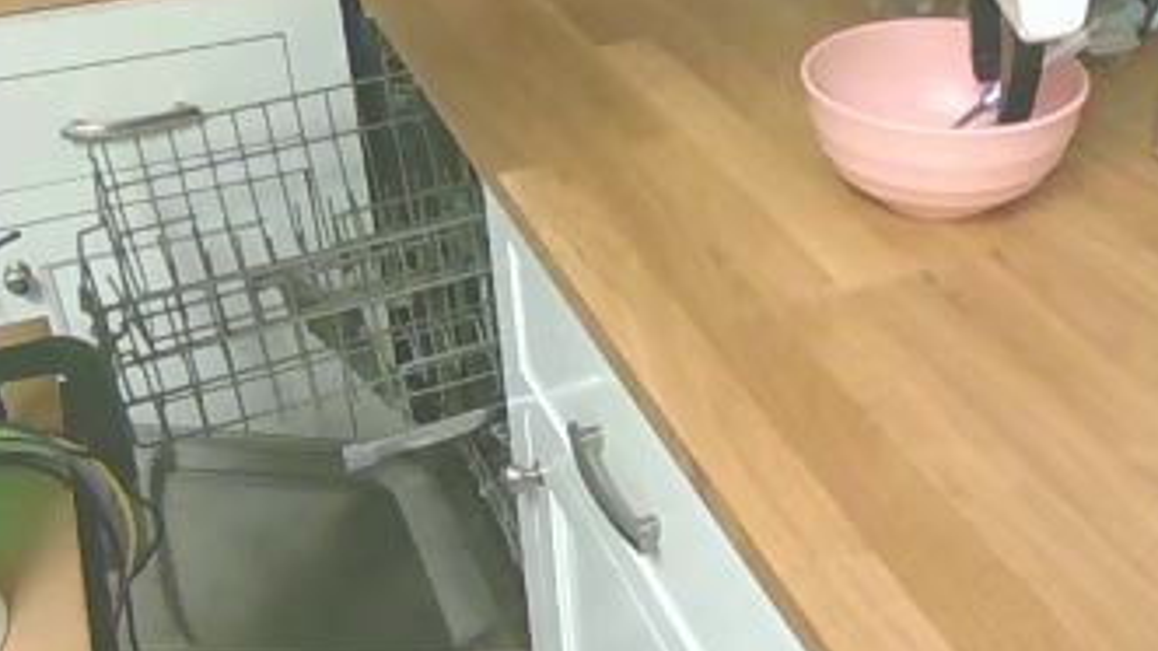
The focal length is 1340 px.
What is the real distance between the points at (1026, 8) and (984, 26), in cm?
15.8
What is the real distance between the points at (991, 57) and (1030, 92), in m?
0.09
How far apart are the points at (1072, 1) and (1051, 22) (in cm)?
1.7
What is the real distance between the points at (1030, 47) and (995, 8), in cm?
9.3
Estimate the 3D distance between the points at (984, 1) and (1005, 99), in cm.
8.7
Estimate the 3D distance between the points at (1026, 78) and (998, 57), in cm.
9.2
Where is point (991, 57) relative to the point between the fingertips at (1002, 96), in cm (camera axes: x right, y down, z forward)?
-0.3, -2.9, 2.4
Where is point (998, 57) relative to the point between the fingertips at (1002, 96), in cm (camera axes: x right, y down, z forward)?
0.2, -2.9, 2.4
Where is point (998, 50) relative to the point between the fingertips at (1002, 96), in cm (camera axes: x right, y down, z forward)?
0.2, -3.4, 2.1
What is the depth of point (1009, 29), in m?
0.84
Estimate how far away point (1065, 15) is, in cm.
77.6
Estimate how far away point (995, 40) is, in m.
0.94
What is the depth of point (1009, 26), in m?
0.84
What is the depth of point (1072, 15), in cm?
77.6
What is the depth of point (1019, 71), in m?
0.85
